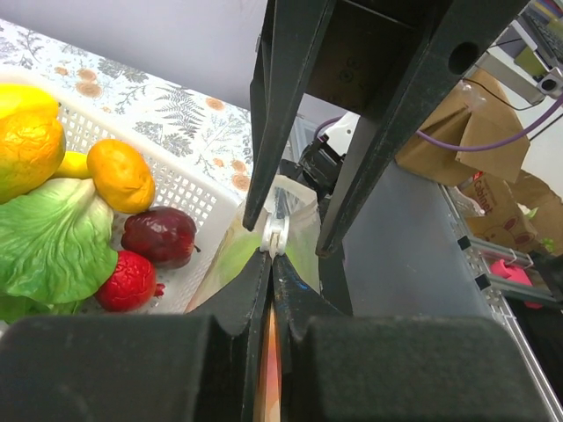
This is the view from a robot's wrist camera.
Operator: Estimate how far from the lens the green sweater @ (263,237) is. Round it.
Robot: Not found.
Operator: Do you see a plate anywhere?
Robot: No.
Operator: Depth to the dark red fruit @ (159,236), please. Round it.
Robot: 15 inches.
